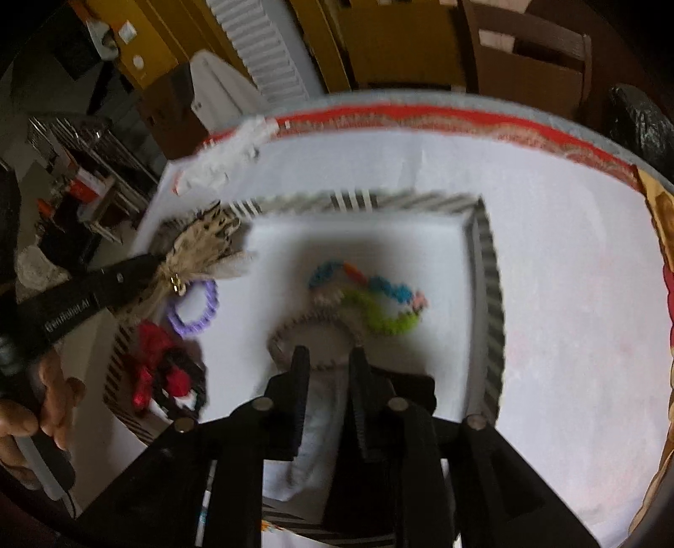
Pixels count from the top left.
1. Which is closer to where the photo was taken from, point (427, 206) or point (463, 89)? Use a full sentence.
Of point (427, 206) and point (463, 89), the shallower in depth is point (427, 206).
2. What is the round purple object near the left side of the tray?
It looks like a purple bracelet or hair tie.
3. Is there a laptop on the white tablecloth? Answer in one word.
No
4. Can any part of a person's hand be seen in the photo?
Yes, some fingers are visible at the left edge of the photo.
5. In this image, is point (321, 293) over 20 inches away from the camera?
no
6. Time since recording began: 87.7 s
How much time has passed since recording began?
87.7 seconds
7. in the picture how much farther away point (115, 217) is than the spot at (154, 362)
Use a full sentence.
How much farther point (115, 217) is than the spot at (154, 362) from the camera: 78.7 inches.
